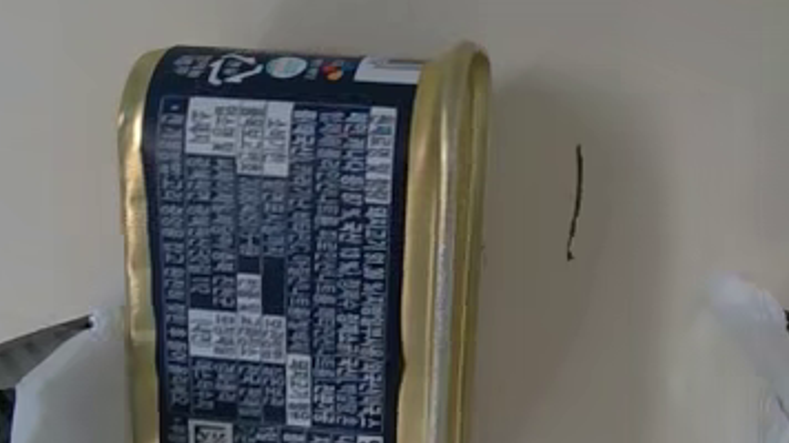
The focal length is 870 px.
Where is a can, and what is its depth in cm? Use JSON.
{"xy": [304, 191], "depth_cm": 12.4}
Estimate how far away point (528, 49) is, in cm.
16.7
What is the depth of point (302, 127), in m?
0.12
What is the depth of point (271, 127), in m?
0.12
